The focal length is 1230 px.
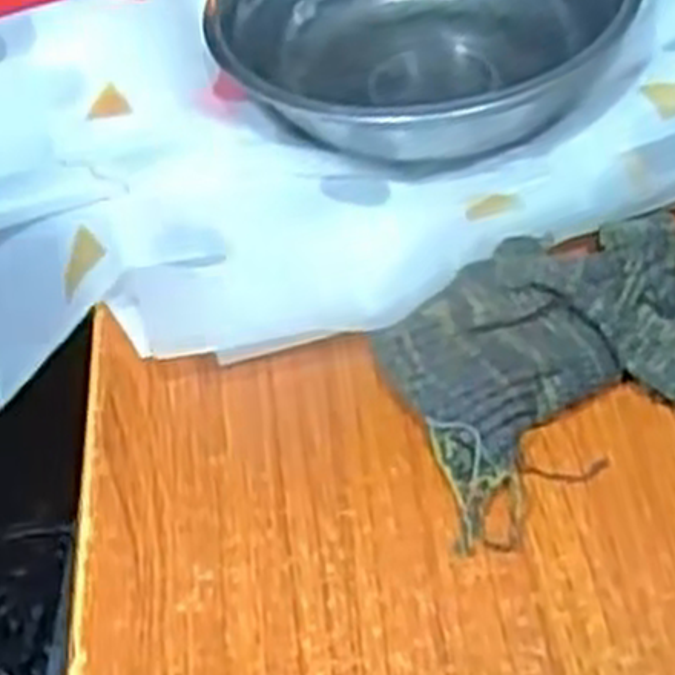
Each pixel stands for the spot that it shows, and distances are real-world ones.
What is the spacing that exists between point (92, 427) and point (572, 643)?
18.9cm

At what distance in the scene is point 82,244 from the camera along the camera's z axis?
0.52 meters

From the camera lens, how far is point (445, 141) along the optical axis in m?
0.54

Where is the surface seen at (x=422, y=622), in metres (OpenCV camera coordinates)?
(0.029, 0.095, 0.427)

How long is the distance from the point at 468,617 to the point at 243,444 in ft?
0.35

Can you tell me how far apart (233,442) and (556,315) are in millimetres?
135

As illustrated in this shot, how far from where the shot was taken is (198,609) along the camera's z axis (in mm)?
428

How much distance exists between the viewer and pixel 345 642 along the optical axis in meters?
0.42

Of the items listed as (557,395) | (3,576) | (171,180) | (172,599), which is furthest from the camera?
(3,576)

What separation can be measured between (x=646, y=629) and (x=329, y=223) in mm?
209

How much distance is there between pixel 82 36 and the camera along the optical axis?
24.81 inches

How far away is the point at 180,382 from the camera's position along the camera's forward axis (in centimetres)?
49.0

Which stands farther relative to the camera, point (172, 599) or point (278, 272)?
point (278, 272)

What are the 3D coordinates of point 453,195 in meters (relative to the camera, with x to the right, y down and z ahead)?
(0.051, -0.063, 0.541)

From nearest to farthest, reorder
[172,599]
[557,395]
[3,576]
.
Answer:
1. [172,599]
2. [557,395]
3. [3,576]

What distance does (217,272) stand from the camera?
0.50 m

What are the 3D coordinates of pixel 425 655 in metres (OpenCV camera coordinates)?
(0.030, 0.104, 0.418)

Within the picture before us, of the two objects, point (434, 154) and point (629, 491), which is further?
point (434, 154)

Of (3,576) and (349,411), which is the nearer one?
(349,411)

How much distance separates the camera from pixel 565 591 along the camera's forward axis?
43.7cm

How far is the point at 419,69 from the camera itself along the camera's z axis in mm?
635

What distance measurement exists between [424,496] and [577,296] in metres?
0.10

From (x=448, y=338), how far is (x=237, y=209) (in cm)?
10.8
